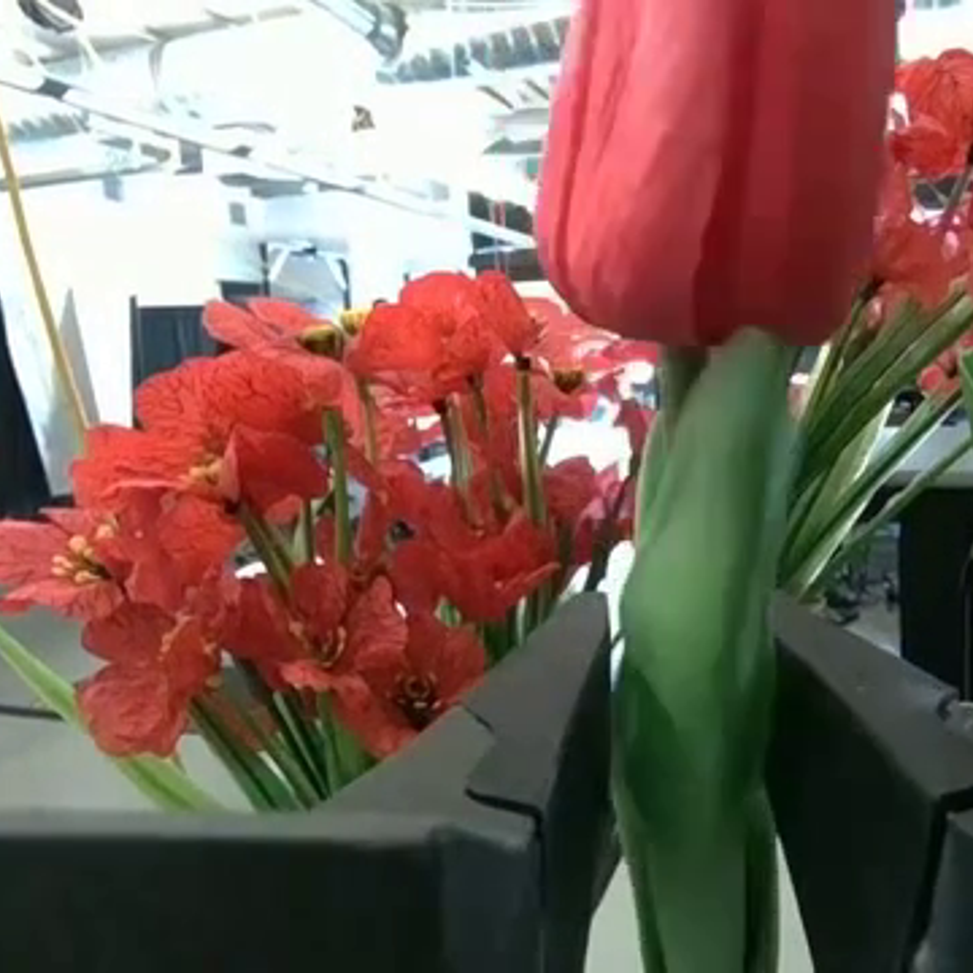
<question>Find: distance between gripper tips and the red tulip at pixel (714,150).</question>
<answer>approximately 0.060 m</answer>
